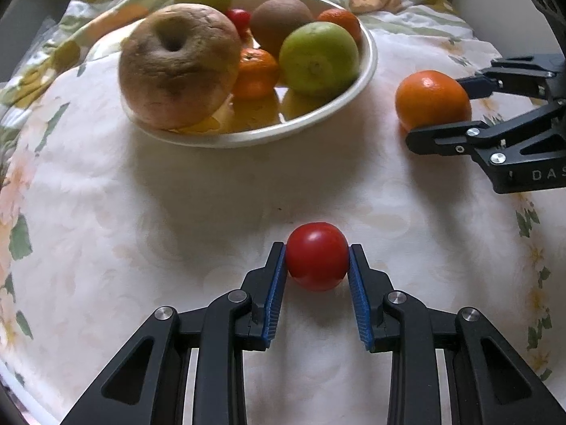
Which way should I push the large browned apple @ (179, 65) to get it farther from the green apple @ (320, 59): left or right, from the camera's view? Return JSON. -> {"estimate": "left"}
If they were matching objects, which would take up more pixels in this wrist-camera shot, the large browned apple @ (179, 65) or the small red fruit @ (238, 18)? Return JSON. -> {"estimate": "the large browned apple"}
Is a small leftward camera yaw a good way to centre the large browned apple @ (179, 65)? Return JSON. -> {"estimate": "yes"}
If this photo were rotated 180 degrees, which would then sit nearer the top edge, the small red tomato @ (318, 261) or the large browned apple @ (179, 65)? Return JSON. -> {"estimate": "the small red tomato"}
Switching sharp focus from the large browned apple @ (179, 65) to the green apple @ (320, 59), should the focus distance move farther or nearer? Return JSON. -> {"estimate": "farther"}
